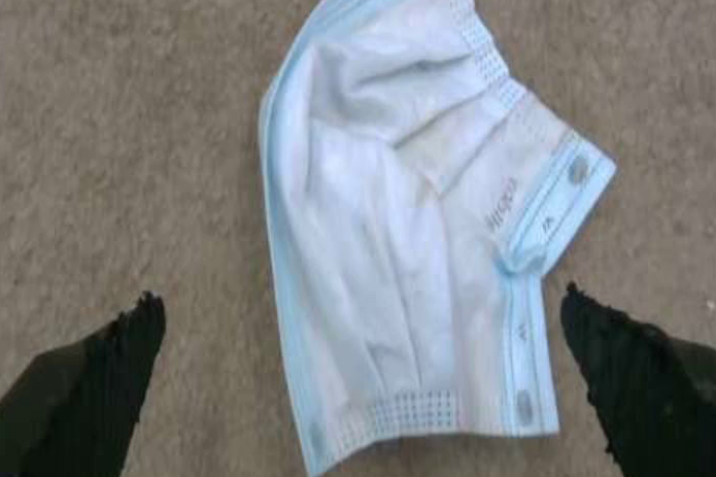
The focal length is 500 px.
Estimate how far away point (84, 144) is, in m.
0.163
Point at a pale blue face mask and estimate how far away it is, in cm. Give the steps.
Pixel: (408, 243)
Endpoints: (267, 222), (611, 179)
Size in pixels = √((611 - 267)² + (222 - 179)²) = 347 px
Real size ≈ 11.4 cm
Depth = focal length · real size / size in pixels = 500 · 11.4 / 347 = 16.4 cm
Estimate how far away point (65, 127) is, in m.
0.163
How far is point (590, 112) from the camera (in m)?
0.176
